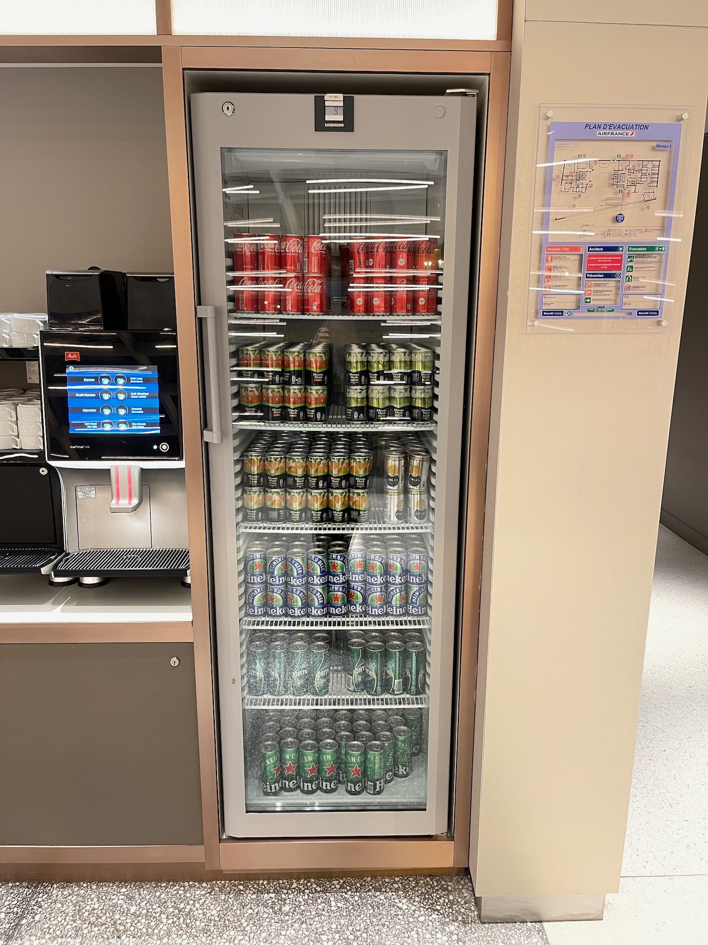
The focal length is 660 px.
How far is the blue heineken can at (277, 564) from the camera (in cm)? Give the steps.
Opposite edges: (275, 543), (276, 585)
Real size: about 13.5 cm
Size in the image = sqrt((276 - 275)^2 + (585 - 543)^2) = 42 px
Distance = focal length * real size / size in the image = 660 * 13.5 / 42 = 212.1 cm
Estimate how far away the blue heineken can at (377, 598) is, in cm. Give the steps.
Opposite edges: (376, 585), (376, 616)
Real size: about 10.1 cm
Size in the image = 616 - 585 = 31 px
Distance = focal length * real size / size in the image = 660 * 10.1 / 31 = 215.0 cm
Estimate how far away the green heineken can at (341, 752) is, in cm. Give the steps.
Opposite edges: (343, 731), (343, 783)
Real size: about 17.2 cm
Size in the image = 783 - 731 = 52 px
Distance = focal length * real size / size in the image = 660 * 17.2 / 52 = 218.3 cm
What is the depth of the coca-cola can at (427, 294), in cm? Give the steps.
Opposite edges: (425, 275), (425, 313)
Real size: about 11.1 cm
Size in the image = 313 - 275 = 38 px
Distance = focal length * real size / size in the image = 660 * 11.1 / 38 = 192.8 cm
